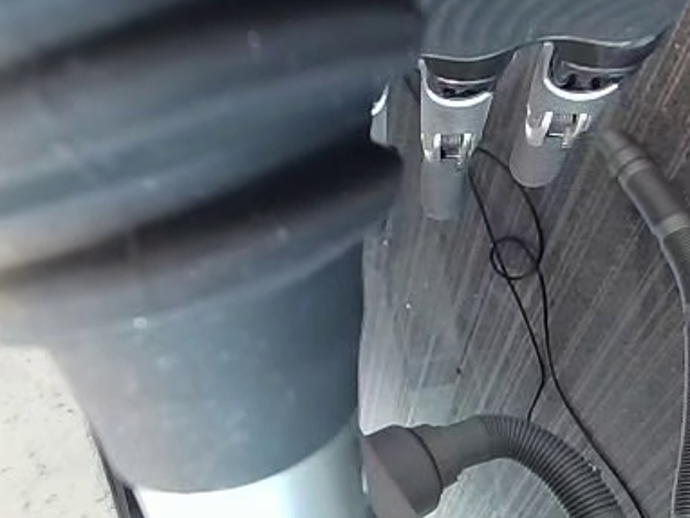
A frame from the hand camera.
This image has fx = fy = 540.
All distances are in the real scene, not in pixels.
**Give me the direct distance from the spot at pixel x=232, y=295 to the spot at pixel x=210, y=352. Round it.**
0.01 metres

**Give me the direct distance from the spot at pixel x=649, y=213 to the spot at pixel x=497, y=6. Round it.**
0.61 metres

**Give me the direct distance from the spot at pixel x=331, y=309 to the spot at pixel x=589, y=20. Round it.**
0.07 metres

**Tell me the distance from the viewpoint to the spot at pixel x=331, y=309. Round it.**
0.07 metres

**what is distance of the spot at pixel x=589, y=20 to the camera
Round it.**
0.10 metres

